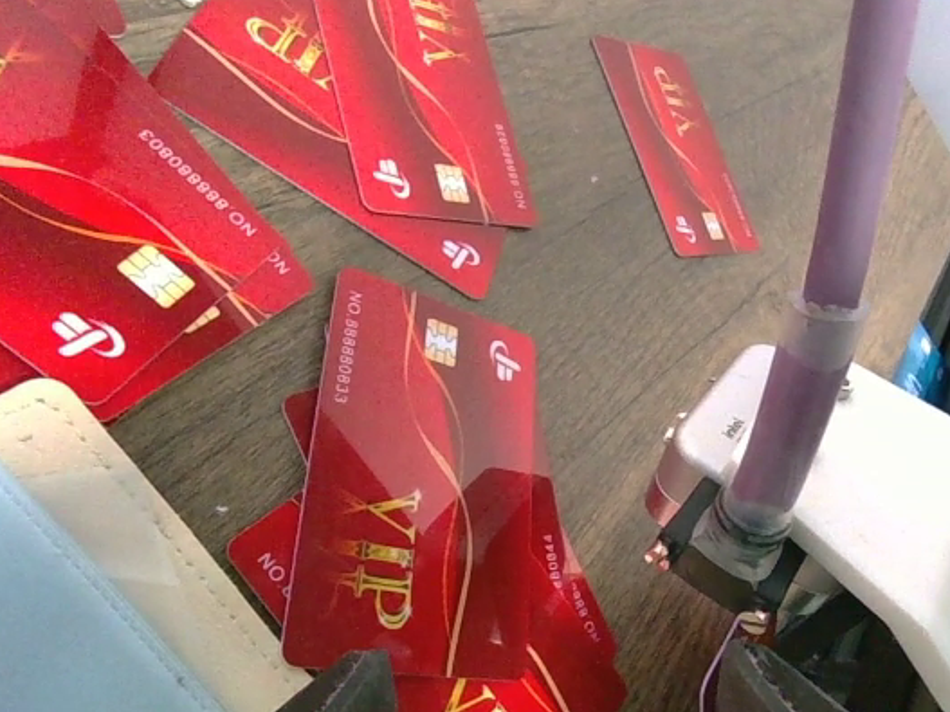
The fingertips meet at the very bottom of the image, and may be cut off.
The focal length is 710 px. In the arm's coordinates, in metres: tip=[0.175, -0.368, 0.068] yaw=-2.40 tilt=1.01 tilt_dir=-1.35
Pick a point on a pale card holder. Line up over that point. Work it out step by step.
Pale card holder: pixel (38, 428)
Where the gripper would land: (379, 701)
Gap right in the image ≈ -0.064 m
Gap up in the image ≈ 0.040 m
Image right, in the arm's axes = (cos(yaw), sin(yaw)) = (cos(-2.40), sin(-2.40)) = (-0.737, -0.675)
Image up, in the arm's axes = (-sin(yaw), cos(yaw)) = (0.675, -0.737)
Move = gap right × image right + gap up × image up = -0.064 × (-0.737, -0.675) + 0.040 × (0.675, -0.737) = (0.074, 0.014) m
New position = tip + move = (0.175, -0.368) + (0.074, 0.014) = (0.249, -0.354) m
Length of the move = √(0.074² + 0.014²) = 0.075 m
Lined up to begin with (within 0.02 m)? 0.075 ≥ 0.02, so no
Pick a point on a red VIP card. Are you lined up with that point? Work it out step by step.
Red VIP card: pixel (411, 563)
Where the gripper would land: (379, 701)
Gap right in the image ≈ 0.004 m
Gap up in the image ≈ 0.027 m
Image right, in the arm's axes = (cos(yaw), sin(yaw)) = (cos(-2.40), sin(-2.40)) = (-0.737, -0.675)
Image up, in the arm's axes = (-sin(yaw), cos(yaw)) = (0.675, -0.737)
Move = gap right × image right + gap up × image up = 0.004 × (-0.737, -0.675) + 0.027 × (0.675, -0.737) = (0.015, -0.023) m
New position = tip + move = (0.175, -0.368) + (0.015, -0.023) = (0.190, -0.391) m
Length of the move = √(0.015² + (-0.023)²) = 0.027 m
Lined up (within 0.02 m)? 0.027 ≥ 0.02, so no
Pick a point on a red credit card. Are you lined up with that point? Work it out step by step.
Red credit card: pixel (651, 83)
Where the gripper would land: (379, 701)
Gap right in the image ≈ 0.086 m
Gap up in the image ≈ 0.215 m
Image right, in the arm's axes = (cos(yaw), sin(yaw)) = (cos(-2.40), sin(-2.40)) = (-0.737, -0.675)
Image up, in the arm's axes = (-sin(yaw), cos(yaw)) = (0.675, -0.737)
Move = gap right × image right + gap up × image up = 0.086 × (-0.737, -0.675) + 0.215 × (0.675, -0.737) = (0.082, -0.217) m
New position = tip + move = (0.175, -0.368) + (0.082, -0.217) = (0.257, -0.585) m
Length of the move = √(0.082² + (-0.217)²) = 0.232 m
Lined up (within 0.02 m)? 0.232 ≥ 0.02, so no
